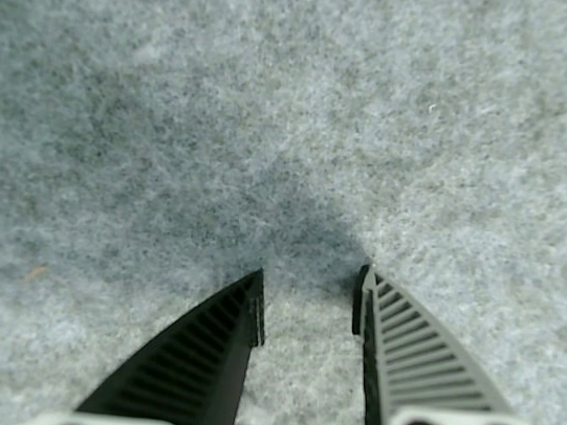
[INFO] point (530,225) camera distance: 11.9 centimeters
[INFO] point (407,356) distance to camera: 9.0 centimeters
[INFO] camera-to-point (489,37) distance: 10.7 centimeters
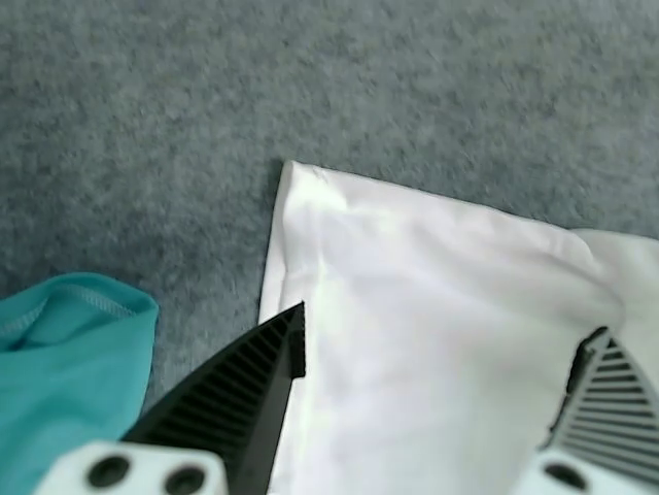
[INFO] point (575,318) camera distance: 23.3 centimeters
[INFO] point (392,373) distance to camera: 21.9 centimeters
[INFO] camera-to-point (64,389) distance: 19.7 centimeters
